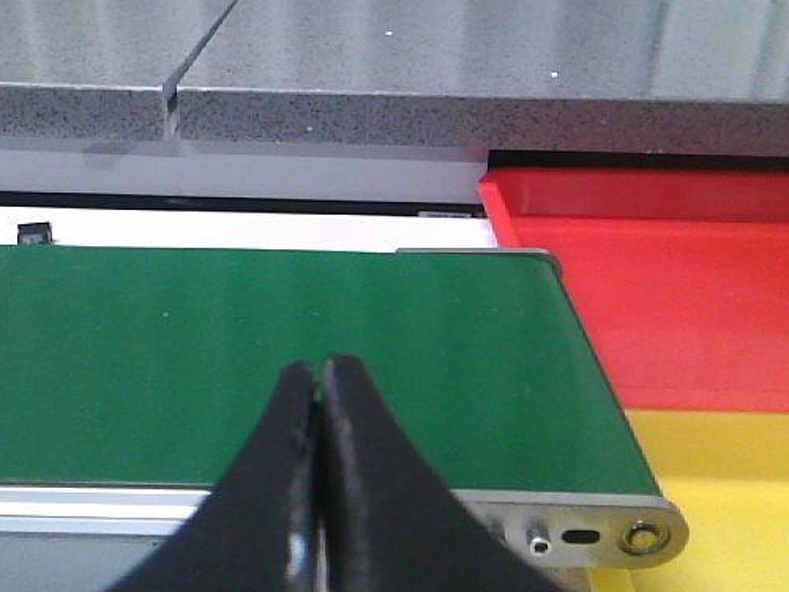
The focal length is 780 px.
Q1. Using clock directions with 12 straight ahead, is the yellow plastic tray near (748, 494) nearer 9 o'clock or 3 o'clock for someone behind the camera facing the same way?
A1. 3 o'clock

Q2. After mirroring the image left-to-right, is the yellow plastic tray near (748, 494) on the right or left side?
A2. left

